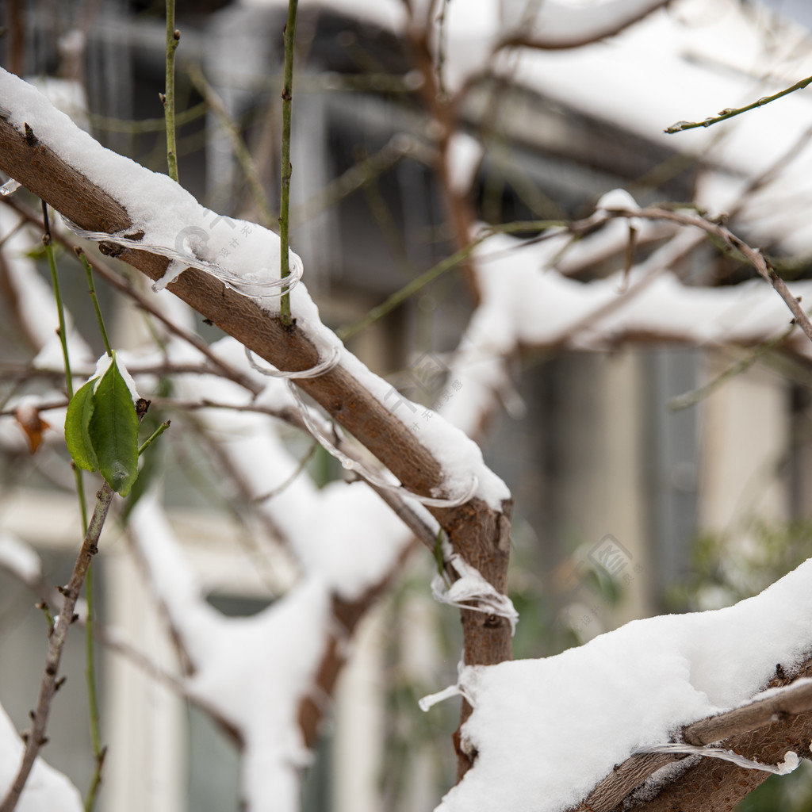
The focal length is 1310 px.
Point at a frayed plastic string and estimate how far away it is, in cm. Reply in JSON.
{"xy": [199, 264], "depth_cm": 54.0}
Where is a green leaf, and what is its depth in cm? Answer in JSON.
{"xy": [114, 431], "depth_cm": 53.3}
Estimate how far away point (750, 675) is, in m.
0.54
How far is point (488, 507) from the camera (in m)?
0.62
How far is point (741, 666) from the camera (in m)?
0.55
